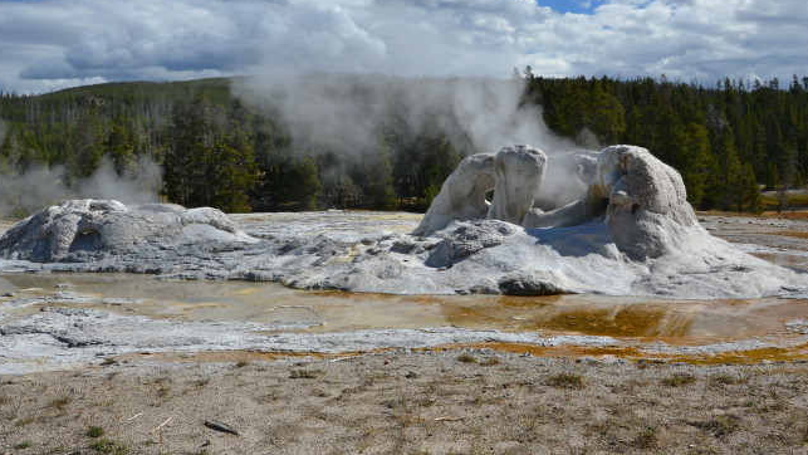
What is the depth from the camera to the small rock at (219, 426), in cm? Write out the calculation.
Opposite edges: (203, 421), (239, 433)
Real size across the line of sight ≈ 30.7 cm
Size in the image = sqrt((239 - 203)^2 + (433 - 421)^2) = 38 px
Focal length ≈ 740 px
Distance = focal length * real size / size in the image = 740 * 30.7 / 38 = 597.8 cm
